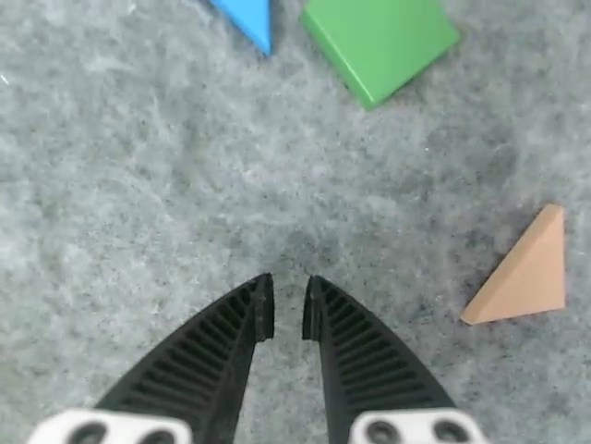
Q: Is the distance from the camera to the surface at 213,424 greater than the distance to the surface at 370,280? Write 1 for yes and 0 for no.
A: 0
Q: How much farther off is the surface at 316,386 than the surface at 398,429, in inches? Just the number.
A: 2.6
Q: Looking at this photo, what's the depth of the surface at 327,321, in inches? Just the number.
A: 4.2
Q: The surface at 328,133 is it farther from camera than the surface at 358,347? Write 1 for yes and 0 for no.
A: 1
Q: what is distance between the surface at 213,424 and the surface at 328,133
Report lengths in inches. Just the number.
A: 3.5
